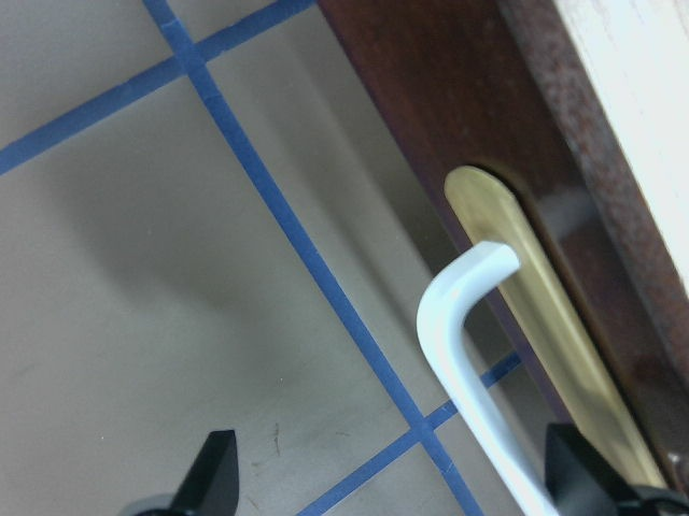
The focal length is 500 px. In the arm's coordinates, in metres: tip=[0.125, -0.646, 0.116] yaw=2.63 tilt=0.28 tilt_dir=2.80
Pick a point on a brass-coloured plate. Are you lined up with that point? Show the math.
Brass-coloured plate: at (538, 324)
Where the gripper would land: (313, 351)
Offset right in the image: about 0.047 m
Offset up in the image: about 0.037 m
Image right, in the arm's axes = (cos(yaw), sin(yaw)) = (cos(2.63), sin(2.63)) = (-0.872, 0.490)
Image up, in the arm's axes = (-sin(yaw), cos(yaw)) = (-0.490, -0.872)
Move = offset right * image right + offset up * image up = 0.047 * (-0.872, 0.490) + 0.037 * (-0.490, -0.872) = (-0.059, -0.009) m
Goal = tip + move = (0.125, -0.646) + (-0.059, -0.009) = (0.066, -0.655) m
Length of the move = sqrt((-0.059)^2 + (-0.009)^2) = 0.060 m
Lined up (within 0.02 m)? 0.060 >= 0.02, so no
